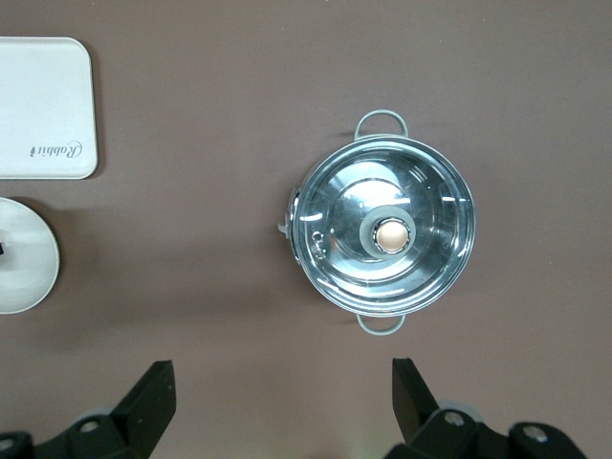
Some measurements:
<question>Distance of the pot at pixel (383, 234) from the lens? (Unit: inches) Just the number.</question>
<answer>17.2</answer>
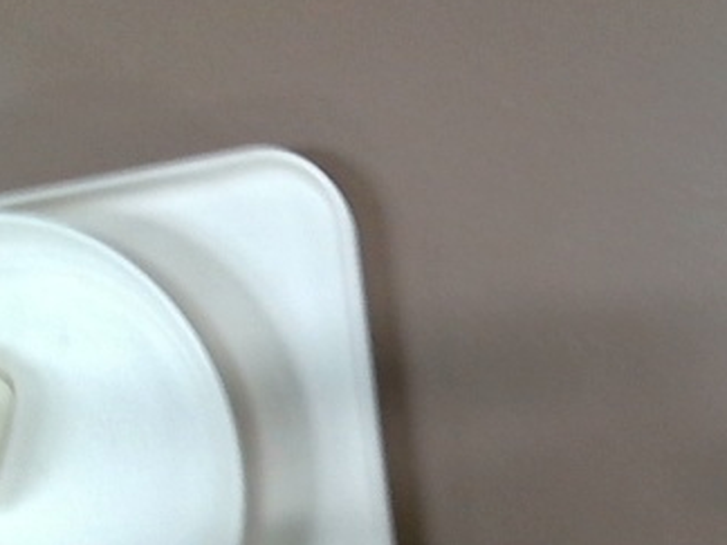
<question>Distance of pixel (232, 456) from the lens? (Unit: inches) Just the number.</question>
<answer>12.7</answer>
